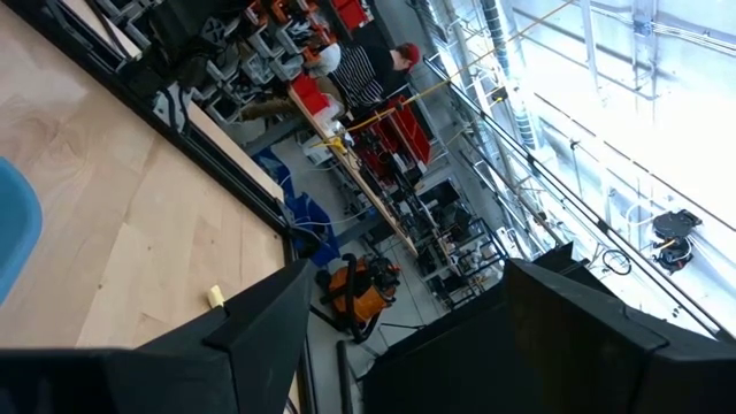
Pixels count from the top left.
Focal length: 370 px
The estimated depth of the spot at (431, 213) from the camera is 15.3 ft.
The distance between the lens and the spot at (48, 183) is 1.2 ft.
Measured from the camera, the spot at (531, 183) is 16.0 ft away.
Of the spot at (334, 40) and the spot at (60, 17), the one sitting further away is the spot at (334, 40).
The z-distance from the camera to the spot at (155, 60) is 1.7 ft.
